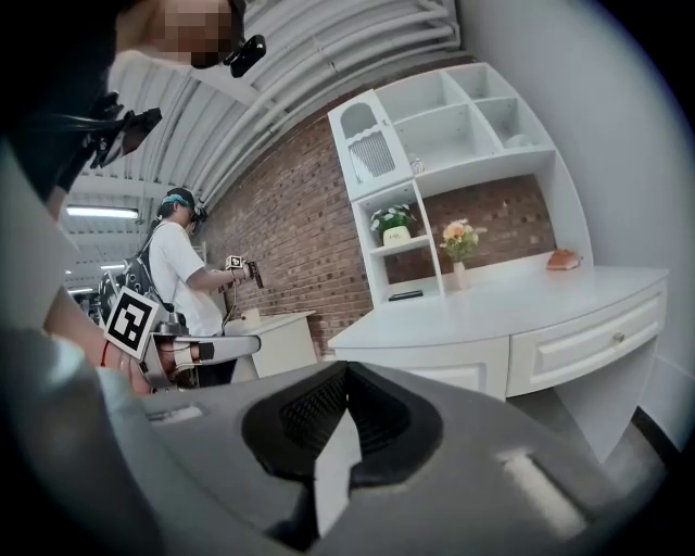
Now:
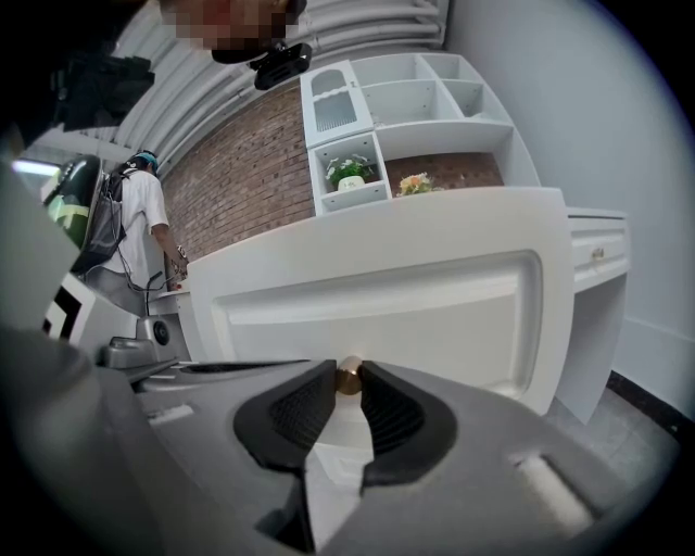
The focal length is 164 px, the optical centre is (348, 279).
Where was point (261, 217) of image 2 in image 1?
[311, 254]
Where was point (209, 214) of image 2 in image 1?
[261, 248]
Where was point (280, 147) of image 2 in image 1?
[320, 184]
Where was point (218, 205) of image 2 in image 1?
[270, 240]
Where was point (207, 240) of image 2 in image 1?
[263, 271]
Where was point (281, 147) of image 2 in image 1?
[321, 184]
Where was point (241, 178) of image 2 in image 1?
[288, 216]
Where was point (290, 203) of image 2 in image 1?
[337, 241]
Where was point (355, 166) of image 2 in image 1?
[399, 217]
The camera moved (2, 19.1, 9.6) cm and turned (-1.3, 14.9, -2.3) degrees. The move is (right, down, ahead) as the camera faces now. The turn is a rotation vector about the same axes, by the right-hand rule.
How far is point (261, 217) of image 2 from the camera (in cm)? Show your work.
Match in image 1: (311, 254)
Lens distortion: too large to triangulate
Depth by eye ≈ 102.3 cm
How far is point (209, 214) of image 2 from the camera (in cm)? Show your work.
Match in image 1: (261, 248)
Lens distortion: too large to triangulate
Depth by eye ≈ 113.7 cm
